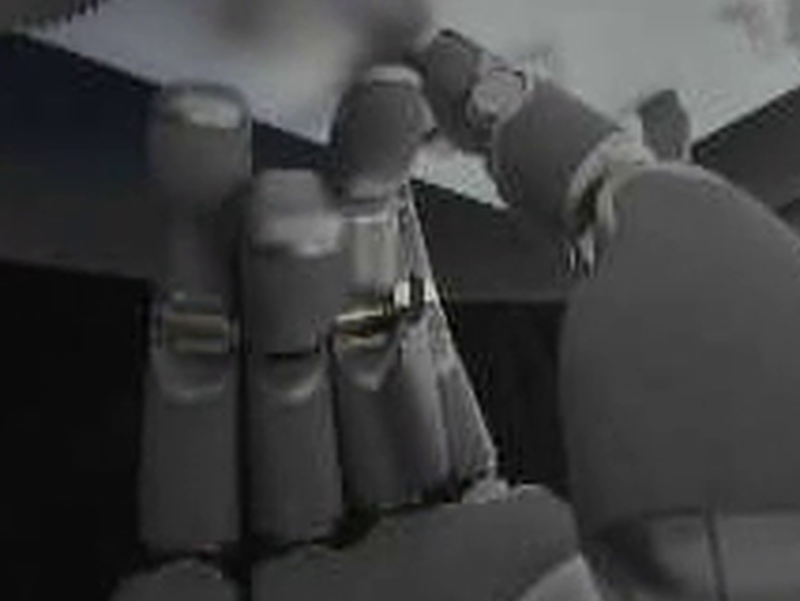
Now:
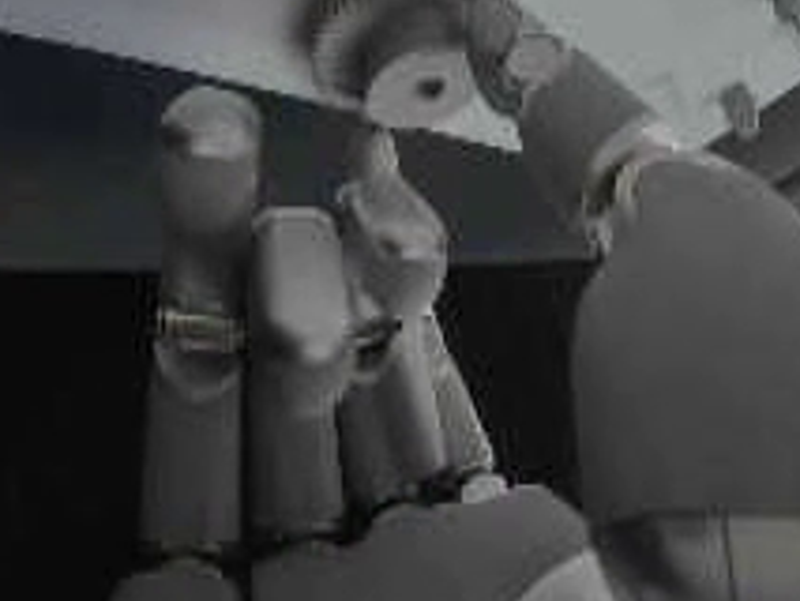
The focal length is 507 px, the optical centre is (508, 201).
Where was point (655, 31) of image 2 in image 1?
out of view
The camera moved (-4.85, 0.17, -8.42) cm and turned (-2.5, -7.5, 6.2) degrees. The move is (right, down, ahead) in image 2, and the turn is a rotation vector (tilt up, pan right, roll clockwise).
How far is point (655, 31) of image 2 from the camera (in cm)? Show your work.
Same point in image 1: out of view, so can't triangulate
Depth by eye ≈ 19.8 cm
